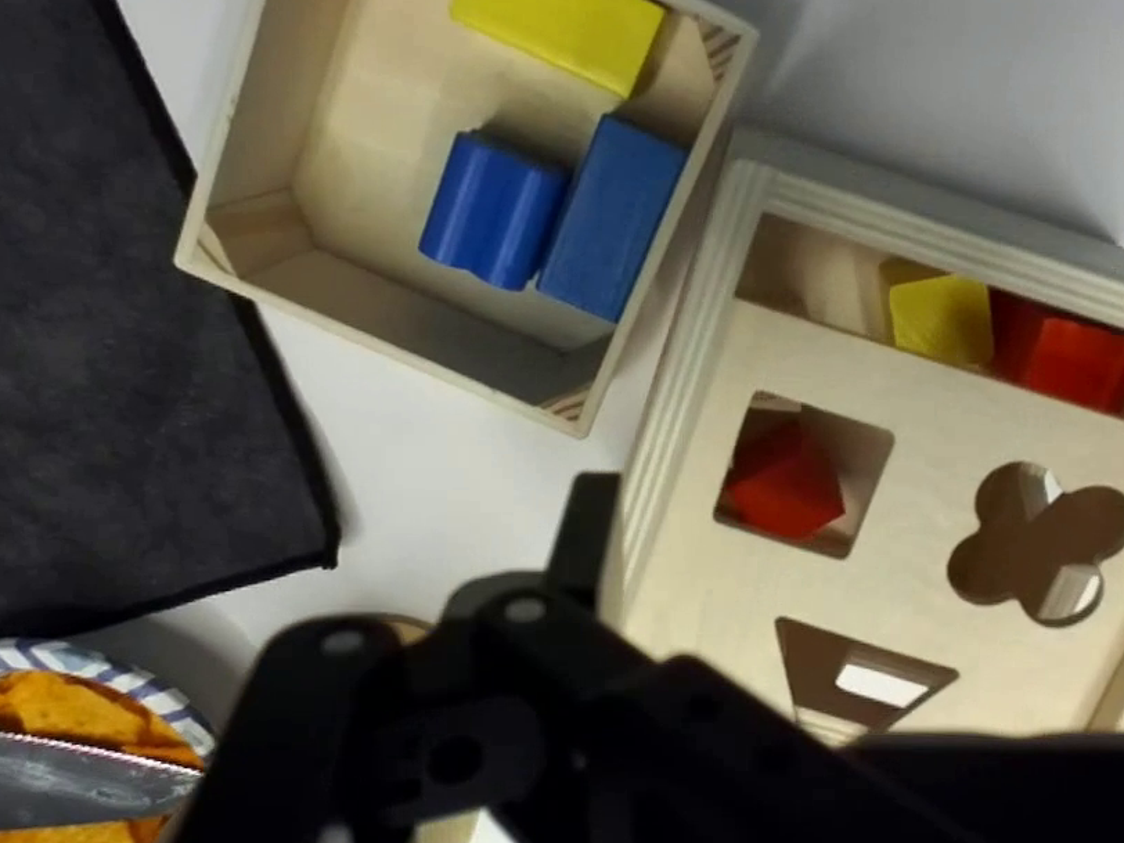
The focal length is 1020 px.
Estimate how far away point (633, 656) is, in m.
0.10
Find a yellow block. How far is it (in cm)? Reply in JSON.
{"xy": [533, 0], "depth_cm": 30.9}
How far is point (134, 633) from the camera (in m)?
0.41
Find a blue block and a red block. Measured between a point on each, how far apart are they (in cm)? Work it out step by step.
Blue block: at (497, 201), depth ≈ 32.2 cm
Red block: at (1062, 357), depth ≈ 29.4 cm
Difference across the image ≈ 17.7 cm
Depth difference = 32.2 − 29.4 = 2.8 cm
Straight-line distance = √(difference across the image² + depth difference²) = √(17.7² + 2.8²) = 17.9 cm
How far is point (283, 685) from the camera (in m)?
0.10
